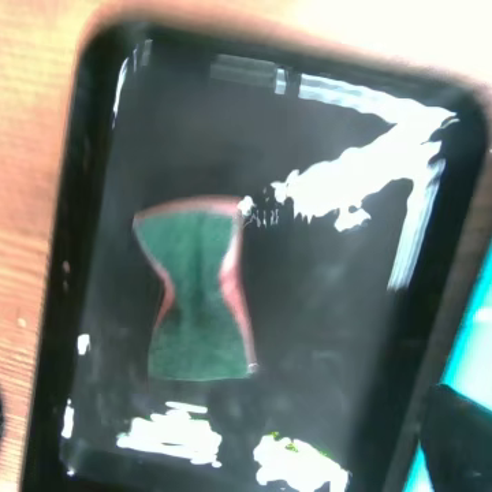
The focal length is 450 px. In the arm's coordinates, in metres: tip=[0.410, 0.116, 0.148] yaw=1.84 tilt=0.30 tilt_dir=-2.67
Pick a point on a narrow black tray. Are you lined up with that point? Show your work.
Narrow black tray: pixel (208, 114)
Spot straight below the gripper: (225, 277)
Error right in the picture ≈ -0.011 m
Error up in the picture ≈ 0.080 m
Picture right, in the arm's axes = (cos(yaw), sin(yaw)) = (cos(1.84), sin(1.84)) = (-0.266, 0.964)
Picture up, in the arm's axes = (-sin(yaw), cos(yaw)) = (-0.964, -0.266)
Move = error right × picture right + error up × picture up = -0.011 × (-0.266, 0.964) + 0.080 × (-0.964, -0.266) = (-0.074, -0.032) m
Goal = tip + move = (0.410, 0.116) + (-0.074, -0.032) = (0.336, 0.084) m
Length of the move = √((-0.074)² + (-0.032)²) = 0.081 m
Lined up (within 0.02 m)? 0.081 ≥ 0.02, so no
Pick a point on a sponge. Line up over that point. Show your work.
Sponge: pixel (187, 230)
Spot straight below the gripper: (225, 277)
Error right in the picture ≈ -0.018 m
Error up in the picture ≈ 0.023 m
Picture right, in the arm's axes = (cos(yaw), sin(yaw)) = (cos(1.84), sin(1.84)) = (-0.266, 0.964)
Picture up, in the arm's axes = (-sin(yaw), cos(yaw)) = (-0.964, -0.266)
Move = error right × picture right + error up × picture up = -0.018 × (-0.266, 0.964) + 0.023 × (-0.964, -0.266) = (-0.017, -0.023) m
Goal = tip + move = (0.410, 0.116) + (-0.017, -0.023) = (0.393, 0.093) m
Length of the move = √((-0.017)² + (-0.023)²) = 0.029 m
Lined up to begin with (within 0.02 m)? 0.029 ≥ 0.02, so no
